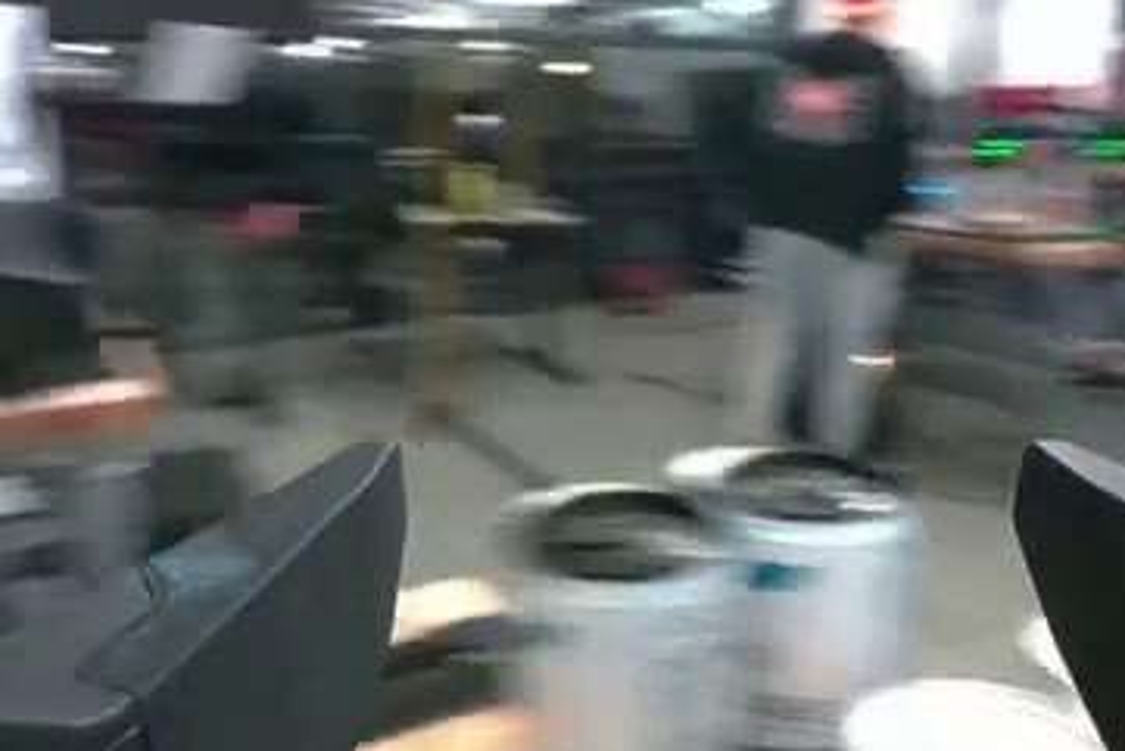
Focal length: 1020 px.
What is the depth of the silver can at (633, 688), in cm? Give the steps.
Physical size ≈ 4.9 cm
Endpoints: (521, 688), (724, 688)
Apparent size = 724 - 521 = 203 px
Depth = focal length × physical size / apparent size = 1020 × 4.9 / 203 = 24.6 cm
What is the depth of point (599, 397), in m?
4.313
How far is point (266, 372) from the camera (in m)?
4.050
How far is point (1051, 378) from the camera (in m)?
3.338
